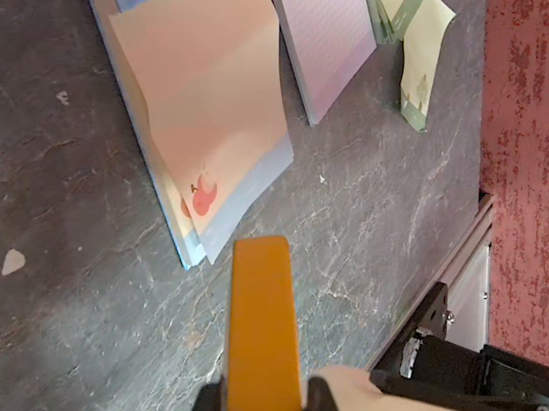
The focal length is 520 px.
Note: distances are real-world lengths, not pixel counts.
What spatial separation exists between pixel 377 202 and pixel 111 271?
271 millimetres

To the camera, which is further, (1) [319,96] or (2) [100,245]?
(1) [319,96]

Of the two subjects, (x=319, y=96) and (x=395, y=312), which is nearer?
(x=319, y=96)

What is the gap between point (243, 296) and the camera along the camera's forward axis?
12.3 cm

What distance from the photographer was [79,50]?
0.196 m

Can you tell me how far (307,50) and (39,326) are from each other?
7.91 inches

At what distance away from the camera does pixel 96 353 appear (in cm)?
23.6

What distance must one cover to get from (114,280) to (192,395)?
9.1cm

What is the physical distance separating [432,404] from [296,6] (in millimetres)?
215

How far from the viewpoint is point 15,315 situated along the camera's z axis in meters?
0.201

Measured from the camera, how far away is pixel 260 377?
106mm

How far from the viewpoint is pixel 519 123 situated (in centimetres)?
70.2

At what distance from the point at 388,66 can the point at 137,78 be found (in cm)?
27.2

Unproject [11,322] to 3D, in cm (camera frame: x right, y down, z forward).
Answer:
(-9.8, 3.9, 20.0)

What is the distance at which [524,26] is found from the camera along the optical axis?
0.651m

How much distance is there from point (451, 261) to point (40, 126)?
551 mm

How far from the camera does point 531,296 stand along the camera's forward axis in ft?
2.589

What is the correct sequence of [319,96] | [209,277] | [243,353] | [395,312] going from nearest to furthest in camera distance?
[243,353] → [209,277] → [319,96] → [395,312]

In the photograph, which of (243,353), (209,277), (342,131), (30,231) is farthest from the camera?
(342,131)

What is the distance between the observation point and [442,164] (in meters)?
0.568

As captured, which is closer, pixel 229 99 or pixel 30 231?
pixel 30 231

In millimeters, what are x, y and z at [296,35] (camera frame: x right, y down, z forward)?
(13, -96, 298)

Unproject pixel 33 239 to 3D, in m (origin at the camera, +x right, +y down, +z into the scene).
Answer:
(-0.092, 0.011, 0.199)
